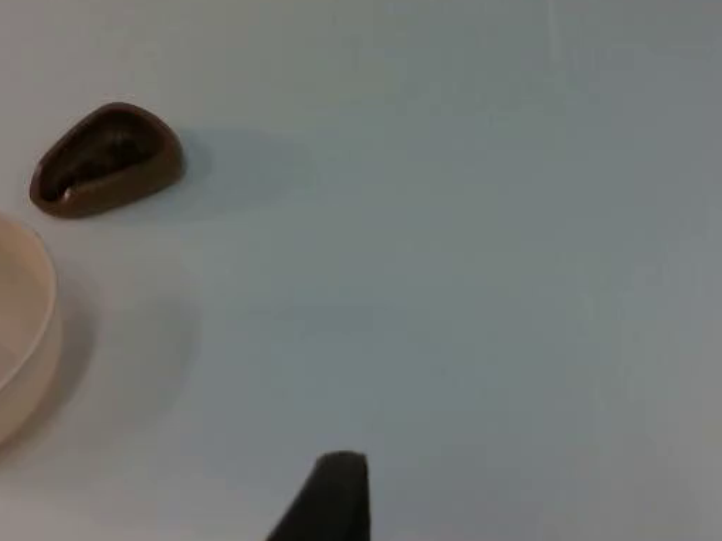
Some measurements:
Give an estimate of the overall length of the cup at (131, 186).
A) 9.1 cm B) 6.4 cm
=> A
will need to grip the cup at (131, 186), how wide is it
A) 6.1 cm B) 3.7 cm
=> A
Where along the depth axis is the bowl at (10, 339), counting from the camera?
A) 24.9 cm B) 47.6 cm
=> B
